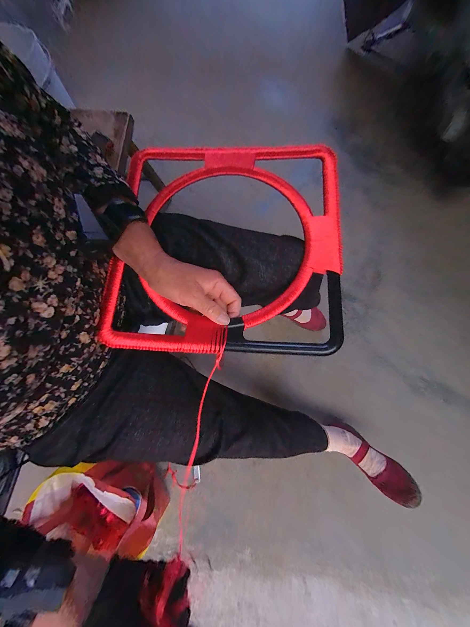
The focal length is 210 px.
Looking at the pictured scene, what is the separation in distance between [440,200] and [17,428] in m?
1.50

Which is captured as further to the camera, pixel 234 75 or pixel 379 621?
pixel 234 75

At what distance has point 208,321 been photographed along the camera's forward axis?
11.46 inches

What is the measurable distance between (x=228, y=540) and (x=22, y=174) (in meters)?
0.97

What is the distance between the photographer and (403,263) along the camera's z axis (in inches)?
35.67

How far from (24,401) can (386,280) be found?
110.1cm

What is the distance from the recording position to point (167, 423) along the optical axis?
0.35 m

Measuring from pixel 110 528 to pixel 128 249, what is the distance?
0.70m

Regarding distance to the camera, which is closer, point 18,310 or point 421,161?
point 18,310

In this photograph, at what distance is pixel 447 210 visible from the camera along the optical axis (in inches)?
36.23

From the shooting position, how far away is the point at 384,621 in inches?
25.07

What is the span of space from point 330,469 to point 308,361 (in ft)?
1.16

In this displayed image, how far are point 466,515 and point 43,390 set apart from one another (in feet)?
3.62

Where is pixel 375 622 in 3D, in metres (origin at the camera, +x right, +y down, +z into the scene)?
(0.427, 0.936, 0.636)

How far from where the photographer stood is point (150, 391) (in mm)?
352

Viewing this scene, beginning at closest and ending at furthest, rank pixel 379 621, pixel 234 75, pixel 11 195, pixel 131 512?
pixel 11 195, pixel 131 512, pixel 379 621, pixel 234 75

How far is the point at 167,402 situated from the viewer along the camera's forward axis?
0.36 m

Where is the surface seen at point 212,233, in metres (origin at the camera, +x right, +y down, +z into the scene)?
(-0.033, -0.116, 0.304)

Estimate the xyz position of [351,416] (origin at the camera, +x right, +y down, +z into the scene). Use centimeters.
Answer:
(40.8, 36.1, 73.8)

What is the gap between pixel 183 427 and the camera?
1.173 ft

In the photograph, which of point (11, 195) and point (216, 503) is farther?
point (216, 503)

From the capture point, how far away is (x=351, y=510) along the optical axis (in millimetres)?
674

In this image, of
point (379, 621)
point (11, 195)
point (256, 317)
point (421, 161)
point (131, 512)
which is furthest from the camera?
point (421, 161)
